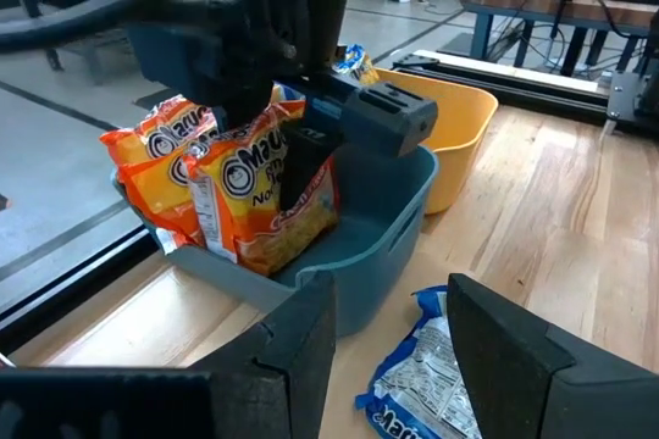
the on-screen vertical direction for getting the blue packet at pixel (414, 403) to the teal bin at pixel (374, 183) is up
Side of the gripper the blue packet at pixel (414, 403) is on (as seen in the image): right
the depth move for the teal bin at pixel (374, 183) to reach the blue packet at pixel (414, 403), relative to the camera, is closer
